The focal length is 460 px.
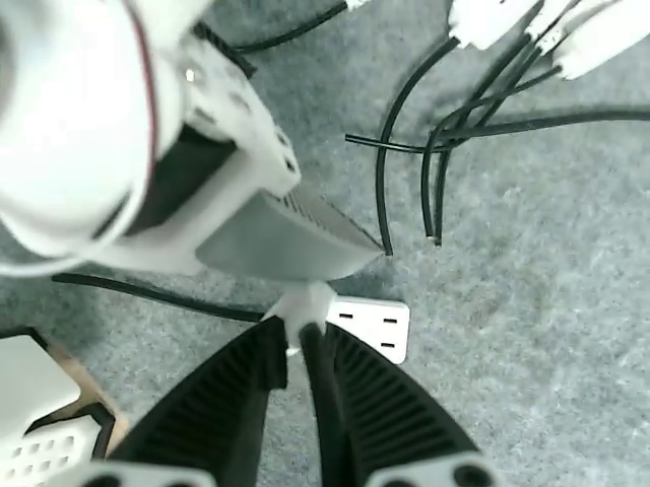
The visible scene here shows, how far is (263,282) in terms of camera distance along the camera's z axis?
0.789 feet

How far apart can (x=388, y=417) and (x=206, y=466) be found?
35 millimetres

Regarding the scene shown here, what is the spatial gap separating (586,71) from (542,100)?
0.02 m

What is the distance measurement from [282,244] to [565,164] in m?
0.19

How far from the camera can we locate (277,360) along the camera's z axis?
11.0cm

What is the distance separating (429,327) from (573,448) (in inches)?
3.70

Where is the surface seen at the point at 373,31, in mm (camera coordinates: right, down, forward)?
(20, -115, 250)

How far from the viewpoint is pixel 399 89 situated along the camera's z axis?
0.25 m

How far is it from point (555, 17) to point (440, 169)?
0.10 meters

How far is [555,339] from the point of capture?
0.774ft

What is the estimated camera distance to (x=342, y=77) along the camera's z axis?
247mm

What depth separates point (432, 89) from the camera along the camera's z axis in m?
0.25

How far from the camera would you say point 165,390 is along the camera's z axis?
23.6cm

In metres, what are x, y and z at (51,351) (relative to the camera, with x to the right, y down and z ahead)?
(-0.147, 0.056, 0.237)

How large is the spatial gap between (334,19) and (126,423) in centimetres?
23.9

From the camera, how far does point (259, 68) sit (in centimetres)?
24.7

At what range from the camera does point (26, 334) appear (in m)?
0.24

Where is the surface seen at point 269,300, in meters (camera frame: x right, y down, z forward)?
(-0.035, 0.030, 0.240)
